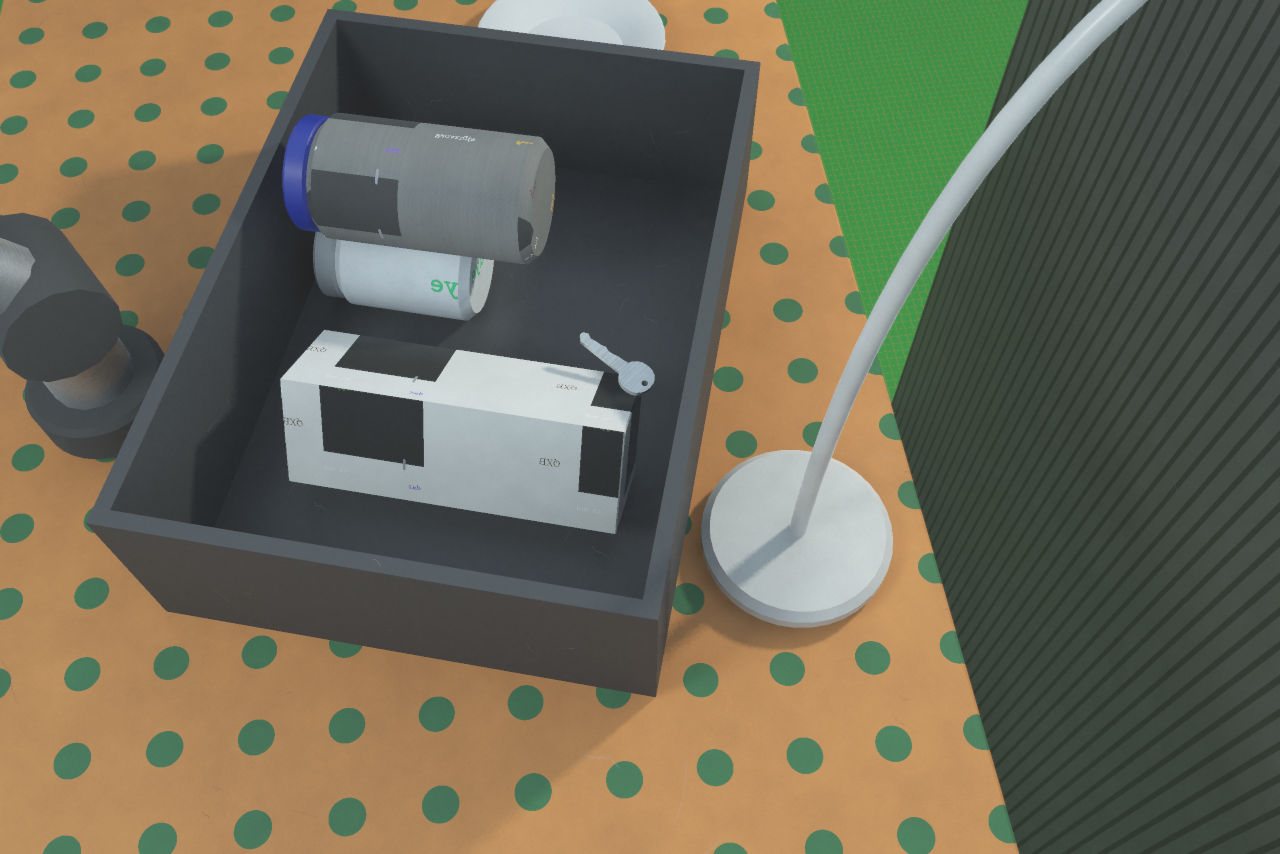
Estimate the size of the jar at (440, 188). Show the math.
Real span: about 16.2 cm
Edges: (283, 169), (553, 203)
Apparent span = sqrt((553 - 283)^2 + (203 - 169)^2) = 272 px
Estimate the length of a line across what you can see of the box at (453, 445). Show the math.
Real span: about 9.4 cm
Edges: (444, 505), (469, 352)
Apparent span = sqrt((469 - 444)^2 + (505 - 352)^2) = 155 px
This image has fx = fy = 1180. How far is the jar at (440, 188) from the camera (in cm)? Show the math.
Distance = focal length * real span / apparent span = 1180 * 16.2 / 272 = 70.3 cm
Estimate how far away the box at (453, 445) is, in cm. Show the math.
Distance = focal length * real span / apparent span = 1180 * 9.4 / 155 = 71.6 cm
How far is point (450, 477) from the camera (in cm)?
69.6
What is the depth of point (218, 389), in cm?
71.2
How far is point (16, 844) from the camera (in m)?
0.640
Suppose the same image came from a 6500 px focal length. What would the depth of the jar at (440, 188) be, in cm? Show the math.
Distance = focal length * real span / apparent span = 6500 * 16.2 / 272 = 387.1 cm
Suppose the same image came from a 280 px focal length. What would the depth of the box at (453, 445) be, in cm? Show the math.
Distance = focal length * real span / apparent span = 280 * 9.4 / 155 = 17.0 cm
